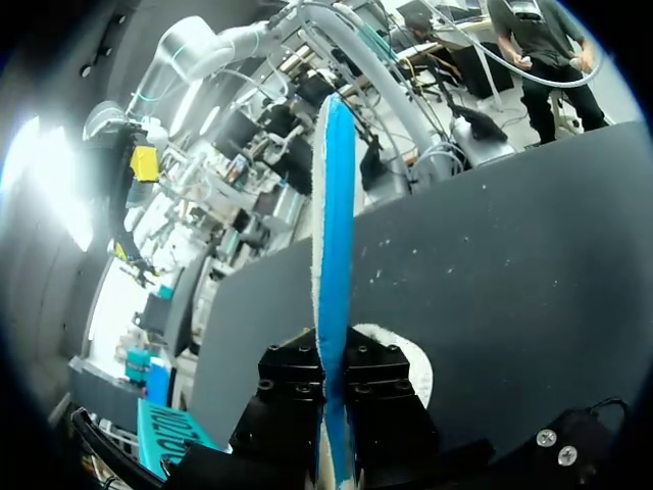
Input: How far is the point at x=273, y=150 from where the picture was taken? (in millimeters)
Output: 2036 millimeters, roughly.
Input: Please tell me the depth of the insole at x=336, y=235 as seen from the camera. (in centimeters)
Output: The camera is 7.2 centimeters from the insole at x=336, y=235.
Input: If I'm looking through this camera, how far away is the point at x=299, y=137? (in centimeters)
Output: The depth is 211.3 centimeters.
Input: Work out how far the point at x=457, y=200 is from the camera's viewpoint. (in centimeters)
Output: 19.4 centimeters from the camera.
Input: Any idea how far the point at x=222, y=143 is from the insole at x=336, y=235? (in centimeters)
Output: Roughly 239.6 centimeters in a straight line.
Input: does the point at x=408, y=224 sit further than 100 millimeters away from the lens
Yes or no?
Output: Yes
